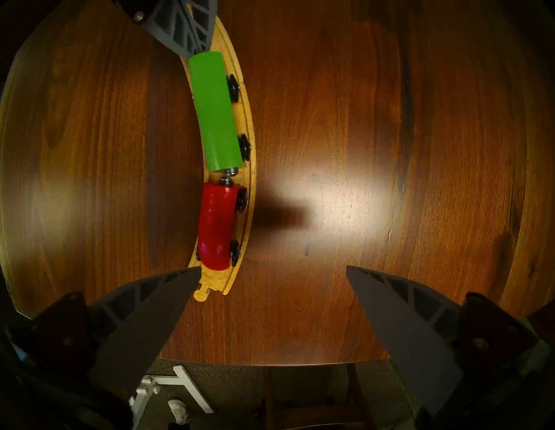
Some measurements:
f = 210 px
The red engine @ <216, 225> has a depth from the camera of 13.5 cm.
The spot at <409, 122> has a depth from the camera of 16.7 cm.
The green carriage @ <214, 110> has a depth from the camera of 11.9 cm.
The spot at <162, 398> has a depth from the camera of 115.5 cm.
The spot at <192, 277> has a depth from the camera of 9.9 cm.
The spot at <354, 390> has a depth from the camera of 86.4 cm.
